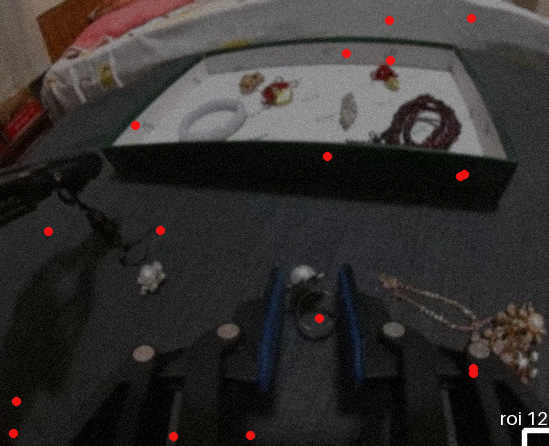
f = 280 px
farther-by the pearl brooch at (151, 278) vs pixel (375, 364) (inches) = 3.6
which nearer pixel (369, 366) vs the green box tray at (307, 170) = pixel (369, 366)
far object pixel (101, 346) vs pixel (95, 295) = pixel (95, 295)
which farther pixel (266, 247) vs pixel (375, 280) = pixel (266, 247)
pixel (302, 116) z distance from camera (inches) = 9.1
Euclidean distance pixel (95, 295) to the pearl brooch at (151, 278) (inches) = 2.3
